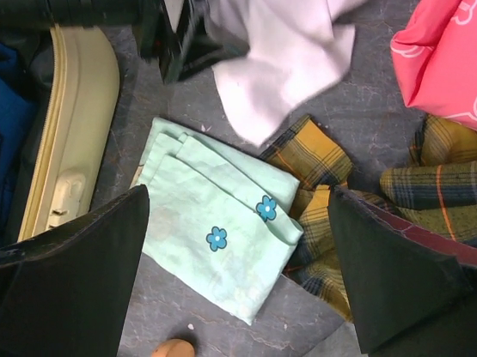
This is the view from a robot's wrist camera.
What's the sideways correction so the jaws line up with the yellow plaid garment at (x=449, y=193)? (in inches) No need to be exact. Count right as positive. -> +6
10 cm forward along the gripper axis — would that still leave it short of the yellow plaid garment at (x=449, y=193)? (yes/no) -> No.
